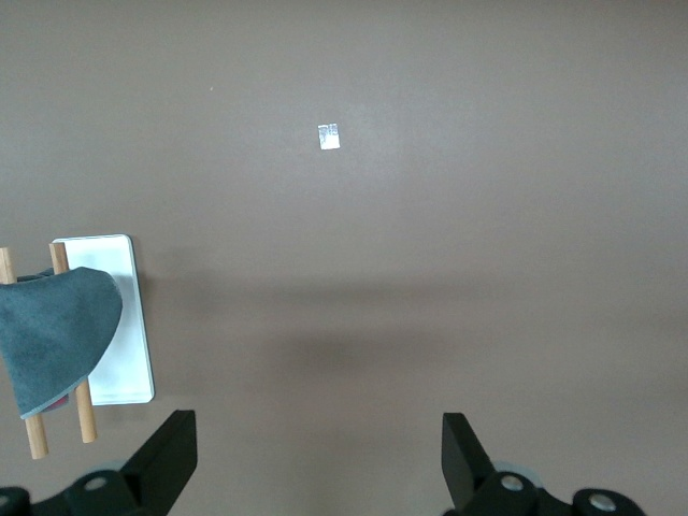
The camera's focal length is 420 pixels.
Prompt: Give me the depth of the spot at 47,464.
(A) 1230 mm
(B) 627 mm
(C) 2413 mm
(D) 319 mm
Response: B

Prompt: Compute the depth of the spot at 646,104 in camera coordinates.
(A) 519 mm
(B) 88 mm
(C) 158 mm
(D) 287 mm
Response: A

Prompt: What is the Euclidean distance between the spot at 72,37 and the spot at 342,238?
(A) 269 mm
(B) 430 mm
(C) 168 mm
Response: B

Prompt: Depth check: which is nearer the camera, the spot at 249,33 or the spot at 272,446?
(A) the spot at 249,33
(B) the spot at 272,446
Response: A

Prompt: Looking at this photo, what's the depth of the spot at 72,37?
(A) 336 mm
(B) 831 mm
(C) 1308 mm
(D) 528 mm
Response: D

